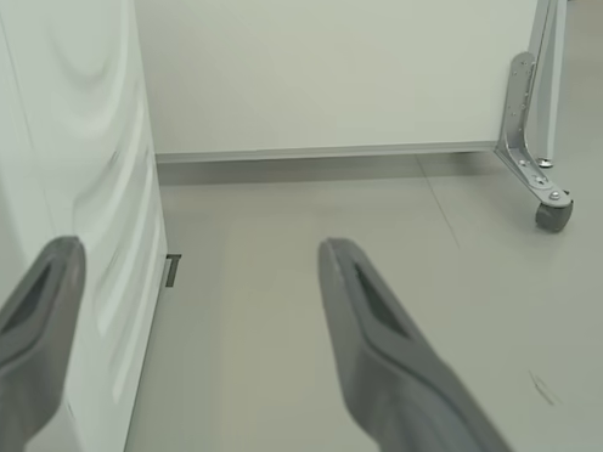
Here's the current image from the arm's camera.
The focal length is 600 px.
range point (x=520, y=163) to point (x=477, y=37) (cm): 22.0
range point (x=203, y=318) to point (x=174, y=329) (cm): 4.5
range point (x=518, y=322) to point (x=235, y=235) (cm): 43.3
